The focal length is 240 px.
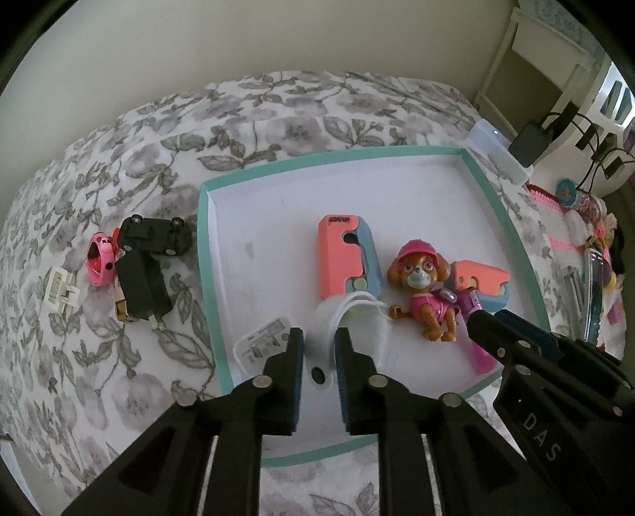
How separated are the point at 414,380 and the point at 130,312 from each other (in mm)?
231

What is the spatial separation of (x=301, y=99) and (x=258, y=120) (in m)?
0.076

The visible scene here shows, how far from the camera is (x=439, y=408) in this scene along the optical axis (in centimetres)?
6.1

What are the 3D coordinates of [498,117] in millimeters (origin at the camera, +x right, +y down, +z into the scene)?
(386, -329, 329)

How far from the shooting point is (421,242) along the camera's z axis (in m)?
0.170

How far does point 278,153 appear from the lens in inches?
9.54

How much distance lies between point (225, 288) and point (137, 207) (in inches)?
6.34

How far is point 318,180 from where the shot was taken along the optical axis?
0.225m

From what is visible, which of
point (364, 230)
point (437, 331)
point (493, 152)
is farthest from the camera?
point (493, 152)

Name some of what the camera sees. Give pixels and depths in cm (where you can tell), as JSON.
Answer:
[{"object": "floral bedspread", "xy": [119, 138]}, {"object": "teal-rimmed tray", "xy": [203, 237], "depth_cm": 17.8}, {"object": "black toy car", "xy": [155, 233], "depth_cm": 18.5}, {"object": "orange-and-blue toy", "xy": [345, 257], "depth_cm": 17.9}, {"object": "white clip", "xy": [63, 290]}, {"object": "pink clip", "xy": [482, 353]}]

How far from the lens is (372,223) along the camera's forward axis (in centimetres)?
21.2

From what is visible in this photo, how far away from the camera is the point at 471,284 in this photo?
0.176 m

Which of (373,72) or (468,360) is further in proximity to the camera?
(373,72)

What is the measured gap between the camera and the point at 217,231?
0.205 m

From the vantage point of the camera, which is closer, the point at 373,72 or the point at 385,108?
the point at 385,108

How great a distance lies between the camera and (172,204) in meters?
0.219

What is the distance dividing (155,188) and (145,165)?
0.166 feet

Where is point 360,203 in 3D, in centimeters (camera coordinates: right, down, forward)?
(4.1, -6.4, 21.9)
